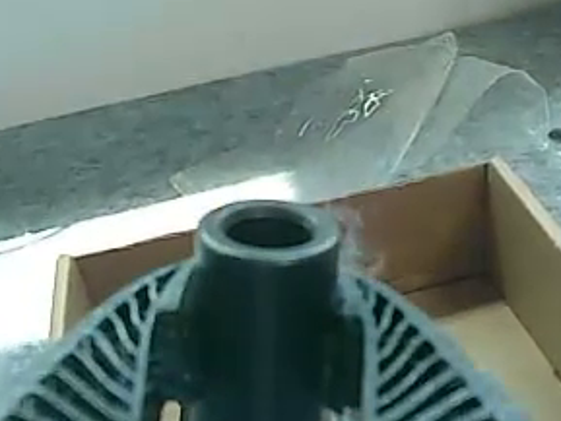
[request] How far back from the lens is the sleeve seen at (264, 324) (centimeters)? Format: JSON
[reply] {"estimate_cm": 11.3}
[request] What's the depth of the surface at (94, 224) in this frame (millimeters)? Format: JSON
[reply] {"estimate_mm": 394}
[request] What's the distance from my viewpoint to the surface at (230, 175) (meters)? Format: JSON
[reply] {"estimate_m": 0.409}
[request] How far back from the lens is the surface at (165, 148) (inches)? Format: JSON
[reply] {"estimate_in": 17.3}
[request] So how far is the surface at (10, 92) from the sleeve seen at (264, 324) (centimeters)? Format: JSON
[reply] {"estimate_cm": 39.5}
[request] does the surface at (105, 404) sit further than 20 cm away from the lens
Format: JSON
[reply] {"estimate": false}
